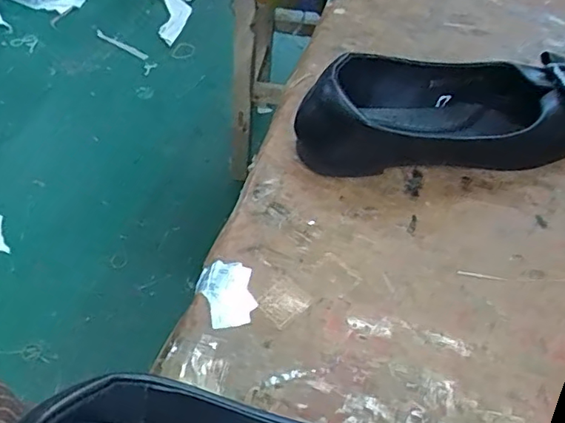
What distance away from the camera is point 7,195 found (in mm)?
1272

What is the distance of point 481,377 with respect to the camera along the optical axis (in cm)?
28.5

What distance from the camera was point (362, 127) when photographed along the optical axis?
32.6cm

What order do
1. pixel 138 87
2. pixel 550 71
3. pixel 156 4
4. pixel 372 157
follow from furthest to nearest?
pixel 156 4
pixel 138 87
pixel 550 71
pixel 372 157

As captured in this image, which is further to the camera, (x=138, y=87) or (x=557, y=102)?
(x=138, y=87)

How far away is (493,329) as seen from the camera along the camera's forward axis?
303mm

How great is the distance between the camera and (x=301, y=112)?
35.1 centimetres

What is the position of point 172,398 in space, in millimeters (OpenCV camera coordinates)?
(-44, 76, 226)

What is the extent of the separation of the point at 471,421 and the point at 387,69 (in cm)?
22.5

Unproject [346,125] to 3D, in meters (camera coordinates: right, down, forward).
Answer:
(0.038, -0.051, 0.330)

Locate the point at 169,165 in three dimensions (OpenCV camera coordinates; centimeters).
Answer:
(-27.7, -11.3, 136.3)

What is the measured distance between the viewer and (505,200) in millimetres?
365

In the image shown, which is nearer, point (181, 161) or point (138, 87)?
point (181, 161)

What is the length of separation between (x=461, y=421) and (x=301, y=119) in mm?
196

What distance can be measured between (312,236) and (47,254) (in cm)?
96.4

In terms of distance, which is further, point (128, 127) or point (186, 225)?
point (128, 127)

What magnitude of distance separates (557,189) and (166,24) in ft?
5.29

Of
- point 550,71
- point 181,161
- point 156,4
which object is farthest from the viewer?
point 156,4

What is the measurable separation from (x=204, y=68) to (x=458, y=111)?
1261mm

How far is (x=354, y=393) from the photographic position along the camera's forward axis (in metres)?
0.28

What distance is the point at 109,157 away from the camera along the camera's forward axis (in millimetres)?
1383

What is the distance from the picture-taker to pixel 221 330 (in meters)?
0.29

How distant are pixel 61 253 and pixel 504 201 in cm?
100.8
